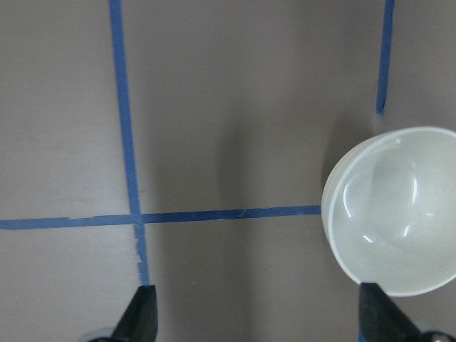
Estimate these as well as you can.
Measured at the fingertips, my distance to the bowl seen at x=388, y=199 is 9.5 in.
